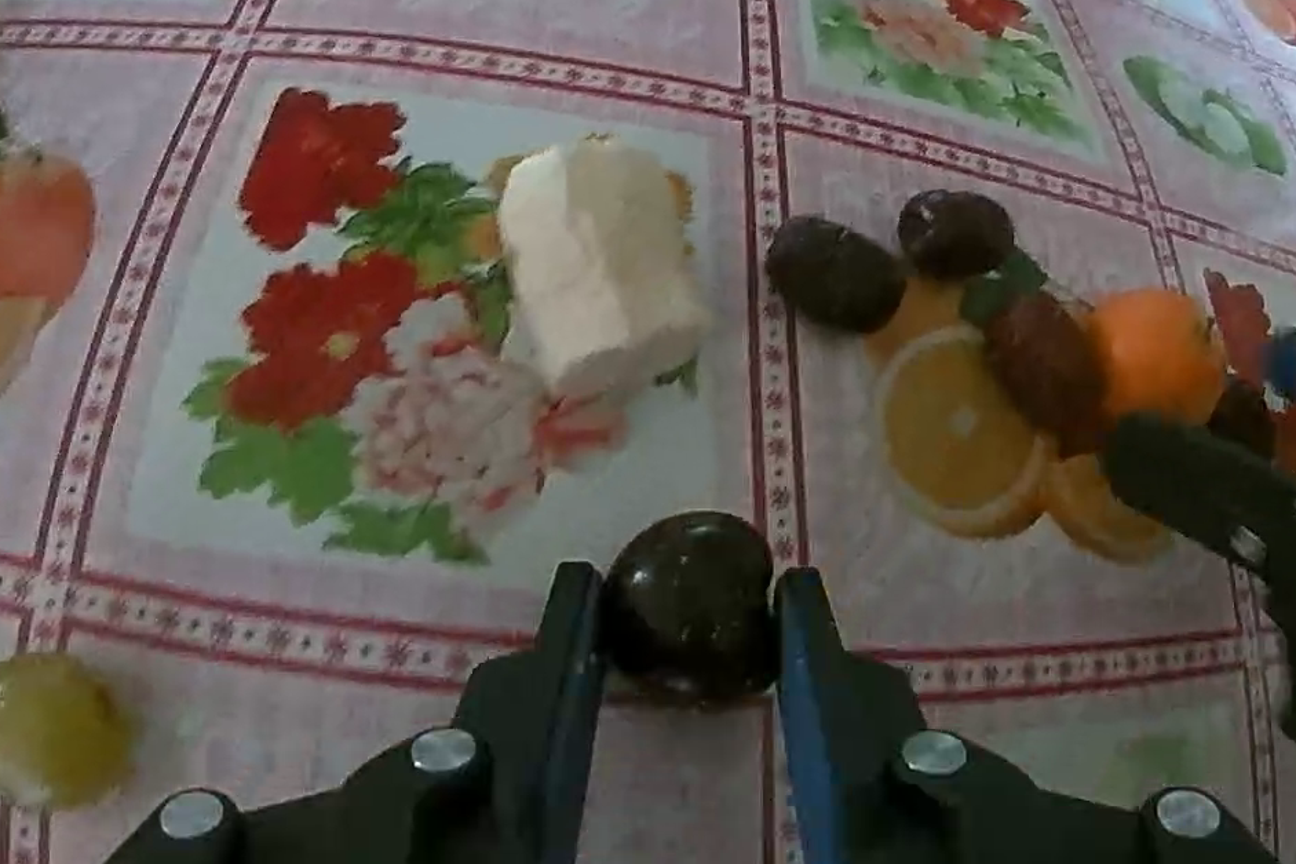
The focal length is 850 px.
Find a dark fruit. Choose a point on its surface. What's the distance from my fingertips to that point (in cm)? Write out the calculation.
Where the fingertips would meet: at (688, 592), depth ≈ 13.1 cm
Dark fruit: at (693, 605), depth ≈ 11.1 cm
Forward = object depth - fingertip depth = 11.1 - 13.1 = -2.0 cm
Right of the fingertips ≈ 0.1 cm
Down from the fingertips ≈ -0.3 cm
Distance = √(forward² + right² + down²) = √((-2.0)² + 0.1² + (-0.3)²) = 2.0 cm
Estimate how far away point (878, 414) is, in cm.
15.6
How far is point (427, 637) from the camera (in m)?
0.12
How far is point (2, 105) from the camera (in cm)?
13.3
